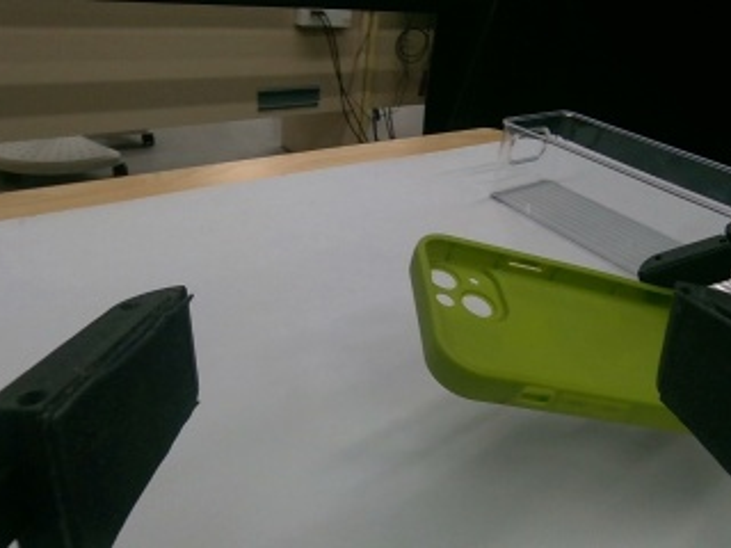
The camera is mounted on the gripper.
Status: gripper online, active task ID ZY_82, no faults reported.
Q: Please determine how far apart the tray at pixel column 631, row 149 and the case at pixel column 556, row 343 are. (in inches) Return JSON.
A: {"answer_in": 12.6}
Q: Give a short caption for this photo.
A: Green phone case by a robot gripper
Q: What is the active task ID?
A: The active task ID is ZY_82.
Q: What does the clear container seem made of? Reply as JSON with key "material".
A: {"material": "plastic"}
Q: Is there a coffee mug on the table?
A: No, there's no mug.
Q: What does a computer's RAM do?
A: RAM temporarily holds the data and programs a computer is currently using.
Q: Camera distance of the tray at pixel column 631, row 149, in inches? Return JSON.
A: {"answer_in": 16.9}
